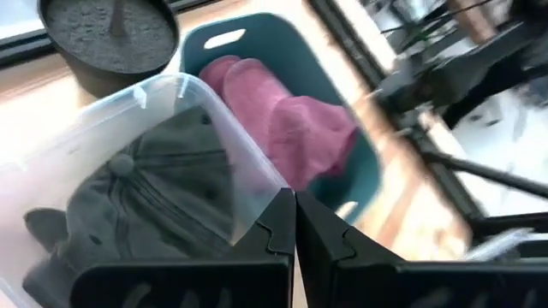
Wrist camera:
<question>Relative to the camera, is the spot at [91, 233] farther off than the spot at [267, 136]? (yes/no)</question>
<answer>no</answer>
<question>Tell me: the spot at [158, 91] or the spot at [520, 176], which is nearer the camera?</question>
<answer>the spot at [158, 91]</answer>
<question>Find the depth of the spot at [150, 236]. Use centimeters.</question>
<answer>approximately 20.3 centimeters</answer>
